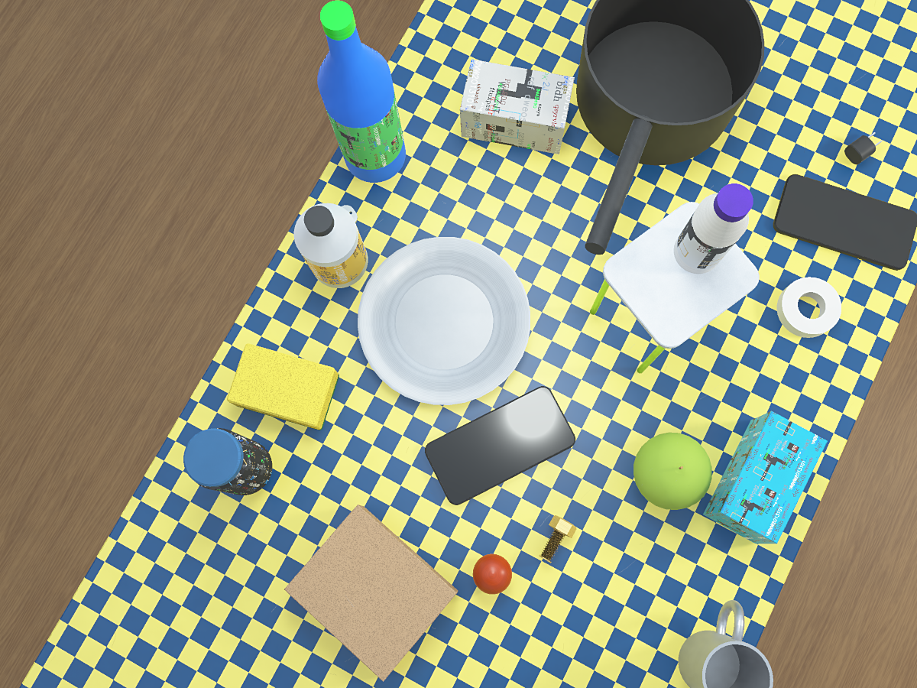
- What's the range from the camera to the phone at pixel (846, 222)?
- The camera is 107.5 cm from the phone at pixel (846, 222).
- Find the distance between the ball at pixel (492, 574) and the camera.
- It's 96.6 cm away.
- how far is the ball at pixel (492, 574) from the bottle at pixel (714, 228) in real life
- I get 42.9 cm.
